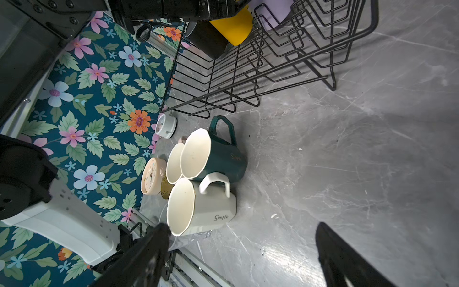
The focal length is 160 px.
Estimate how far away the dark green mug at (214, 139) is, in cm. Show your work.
Physical size ≈ 9.5 cm
Endpoints: (213, 172), (216, 115)
Size in the image = √((216 − 213)² + (172 − 115)²) = 57 px
Depth = focal length × physical size ÷ size in the image = 160 × 9.5 ÷ 57 = 26.7 cm
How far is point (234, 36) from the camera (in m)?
0.405
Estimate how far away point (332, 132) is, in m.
0.243
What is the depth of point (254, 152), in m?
0.332
